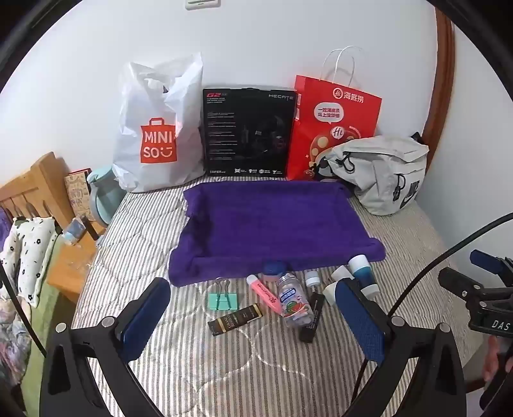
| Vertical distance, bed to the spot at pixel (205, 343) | 0.0 cm |
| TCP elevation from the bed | 16.5 cm |
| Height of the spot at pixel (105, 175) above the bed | 6.5 cm |
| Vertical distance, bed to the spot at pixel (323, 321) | 0.0 cm |
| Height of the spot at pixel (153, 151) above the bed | 12.5 cm |
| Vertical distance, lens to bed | 28.2 cm |
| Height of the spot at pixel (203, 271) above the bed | 1.7 cm |
